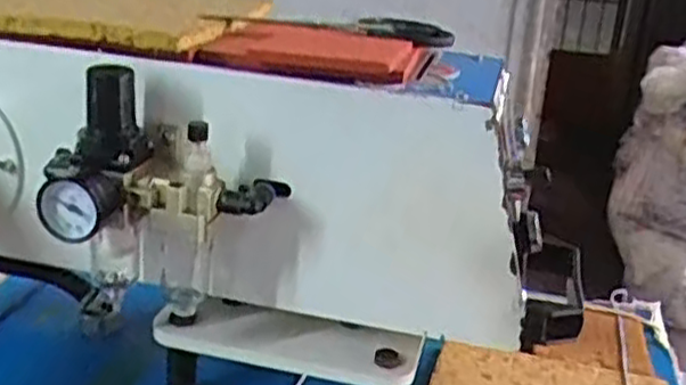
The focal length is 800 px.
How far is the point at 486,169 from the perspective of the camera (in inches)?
18.88

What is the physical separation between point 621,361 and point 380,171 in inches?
12.78

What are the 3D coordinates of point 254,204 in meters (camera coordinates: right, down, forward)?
(-0.054, 0.007, 0.484)

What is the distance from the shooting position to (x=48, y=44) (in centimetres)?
51.3

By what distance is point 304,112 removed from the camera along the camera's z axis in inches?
19.40

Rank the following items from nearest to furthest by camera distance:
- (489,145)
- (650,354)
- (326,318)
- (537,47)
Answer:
(489,145), (326,318), (650,354), (537,47)

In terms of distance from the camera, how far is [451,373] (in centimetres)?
64.8

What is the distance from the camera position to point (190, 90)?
505 mm

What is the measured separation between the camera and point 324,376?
0.543 metres

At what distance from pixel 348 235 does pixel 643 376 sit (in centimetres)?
30.8

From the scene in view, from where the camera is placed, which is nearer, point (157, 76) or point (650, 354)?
point (157, 76)

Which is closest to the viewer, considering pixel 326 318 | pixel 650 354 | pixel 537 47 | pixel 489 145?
pixel 489 145

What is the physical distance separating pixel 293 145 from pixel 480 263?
13.9cm

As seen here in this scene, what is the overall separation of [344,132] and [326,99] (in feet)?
0.077

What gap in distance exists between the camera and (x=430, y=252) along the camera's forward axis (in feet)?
1.657

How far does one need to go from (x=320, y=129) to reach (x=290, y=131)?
0.020 metres

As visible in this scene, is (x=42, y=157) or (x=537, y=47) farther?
(x=537, y=47)

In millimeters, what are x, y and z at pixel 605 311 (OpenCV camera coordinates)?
(251, 114, 764)

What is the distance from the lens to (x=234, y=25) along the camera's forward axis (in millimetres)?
576

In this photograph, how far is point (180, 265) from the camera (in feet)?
1.740

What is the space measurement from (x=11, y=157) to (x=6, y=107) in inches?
1.42

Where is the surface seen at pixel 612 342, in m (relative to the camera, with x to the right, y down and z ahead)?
(0.240, 0.134, 0.713)

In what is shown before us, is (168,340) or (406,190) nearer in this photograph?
(406,190)
